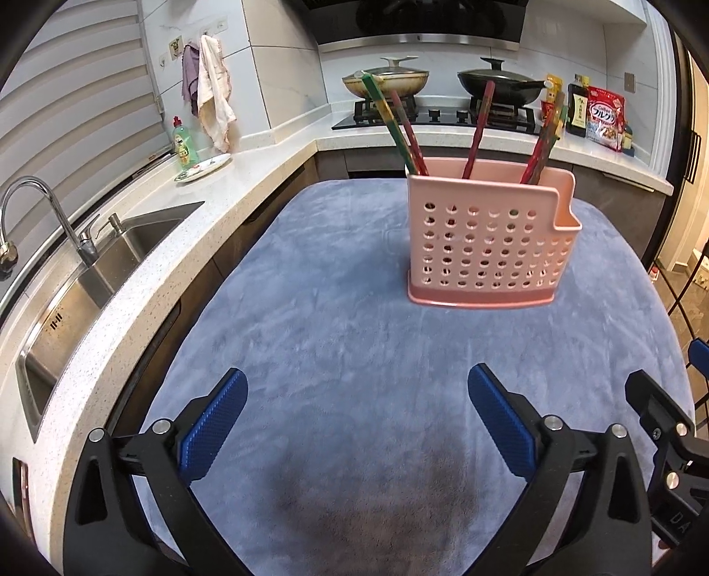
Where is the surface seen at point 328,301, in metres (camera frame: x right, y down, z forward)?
(-0.030, 0.016, 0.310)

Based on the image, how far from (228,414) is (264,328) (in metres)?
0.21

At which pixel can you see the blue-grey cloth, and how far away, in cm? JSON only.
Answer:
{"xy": [333, 310], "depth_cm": 30.0}

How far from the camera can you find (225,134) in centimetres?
68.3

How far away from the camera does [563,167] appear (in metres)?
0.56

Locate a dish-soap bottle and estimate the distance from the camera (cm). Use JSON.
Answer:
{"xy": [186, 144], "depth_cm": 72.3}

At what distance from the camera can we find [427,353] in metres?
0.25

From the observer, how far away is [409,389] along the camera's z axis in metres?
0.22

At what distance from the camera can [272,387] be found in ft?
0.79

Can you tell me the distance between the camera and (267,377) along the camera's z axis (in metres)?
0.25

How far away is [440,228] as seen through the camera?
223mm

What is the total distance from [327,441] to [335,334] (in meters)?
0.11

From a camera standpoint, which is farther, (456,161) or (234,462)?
(456,161)

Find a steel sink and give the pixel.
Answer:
[102, 266]

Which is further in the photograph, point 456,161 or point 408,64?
point 408,64

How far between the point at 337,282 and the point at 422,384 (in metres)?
0.16

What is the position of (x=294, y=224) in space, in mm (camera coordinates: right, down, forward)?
(-101, -107, 448)

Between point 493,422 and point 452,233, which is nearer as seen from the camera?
point 493,422

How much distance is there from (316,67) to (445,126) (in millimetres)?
693

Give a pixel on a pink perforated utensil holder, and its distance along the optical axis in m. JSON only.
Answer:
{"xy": [488, 239], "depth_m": 0.220}

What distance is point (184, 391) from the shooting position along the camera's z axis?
243 mm
